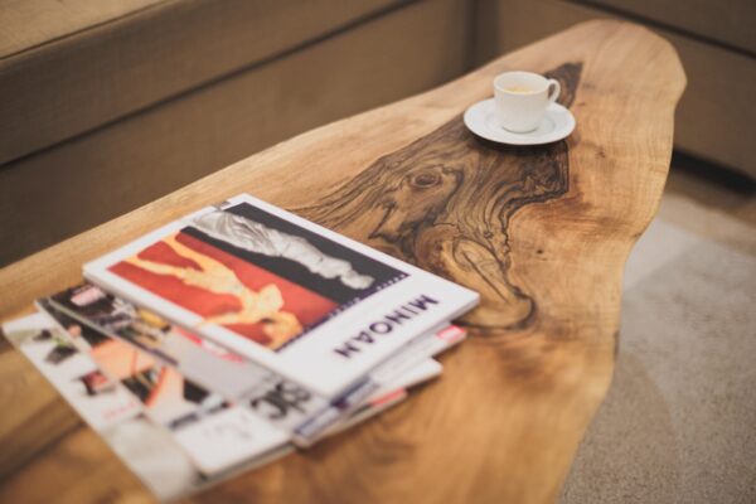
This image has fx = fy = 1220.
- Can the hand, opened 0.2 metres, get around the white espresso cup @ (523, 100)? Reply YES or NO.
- YES
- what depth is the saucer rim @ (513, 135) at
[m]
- The saucer rim @ (513, 135) sits 1.33 metres from the camera.
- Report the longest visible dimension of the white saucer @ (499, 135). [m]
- The span of the white saucer @ (499, 135) along its longest direction is 0.12 metres.
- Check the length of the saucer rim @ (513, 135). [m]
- Judging from the image, the saucer rim @ (513, 135) is about 0.12 metres long.
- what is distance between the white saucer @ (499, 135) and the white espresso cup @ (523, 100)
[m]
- The distance of the white saucer @ (499, 135) from the white espresso cup @ (523, 100) is about 0.05 metres.
